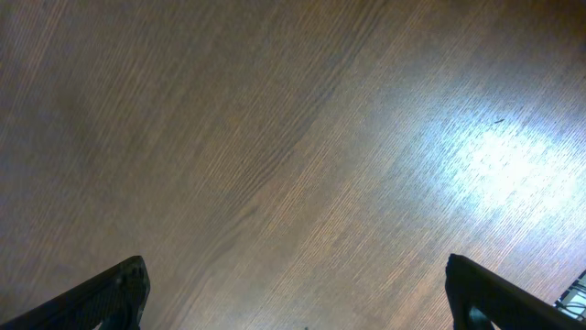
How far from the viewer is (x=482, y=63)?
1.009ft

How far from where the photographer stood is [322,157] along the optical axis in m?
0.328

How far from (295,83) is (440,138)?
0.556 feet

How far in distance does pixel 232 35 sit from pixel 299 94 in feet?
0.301

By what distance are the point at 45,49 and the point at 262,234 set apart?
0.302 metres

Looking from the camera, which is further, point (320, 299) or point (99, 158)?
point (320, 299)

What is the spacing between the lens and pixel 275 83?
0.312 m

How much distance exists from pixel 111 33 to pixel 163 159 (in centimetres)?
13.9

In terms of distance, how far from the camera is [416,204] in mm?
338

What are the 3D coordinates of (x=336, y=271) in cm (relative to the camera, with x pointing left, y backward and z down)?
(-5.5, -35.5, 12.9)

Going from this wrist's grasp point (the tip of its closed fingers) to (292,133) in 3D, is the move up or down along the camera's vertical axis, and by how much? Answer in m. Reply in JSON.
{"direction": "up", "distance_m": 0.068}

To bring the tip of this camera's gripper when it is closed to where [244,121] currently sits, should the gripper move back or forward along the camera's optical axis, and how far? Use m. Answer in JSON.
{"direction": "forward", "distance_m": 0.225}

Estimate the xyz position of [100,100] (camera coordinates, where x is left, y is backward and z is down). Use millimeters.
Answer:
(204, -316, -68)

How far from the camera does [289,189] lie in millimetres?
335

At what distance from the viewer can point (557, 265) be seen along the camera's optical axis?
35.3 centimetres

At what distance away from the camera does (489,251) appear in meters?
0.350

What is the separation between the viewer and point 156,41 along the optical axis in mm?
304

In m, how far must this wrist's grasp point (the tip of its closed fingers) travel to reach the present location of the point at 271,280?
0.285

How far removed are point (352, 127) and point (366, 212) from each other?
0.098 m

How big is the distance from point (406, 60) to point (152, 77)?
26.6 cm

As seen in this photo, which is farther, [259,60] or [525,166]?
[525,166]

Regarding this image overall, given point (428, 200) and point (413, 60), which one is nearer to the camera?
point (413, 60)

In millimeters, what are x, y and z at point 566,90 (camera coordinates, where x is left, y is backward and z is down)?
(-293, -313, -78)

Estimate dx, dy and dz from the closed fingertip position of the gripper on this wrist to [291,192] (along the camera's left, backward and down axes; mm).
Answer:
(-2, -241, -3)

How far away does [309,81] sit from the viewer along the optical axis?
0.312 m
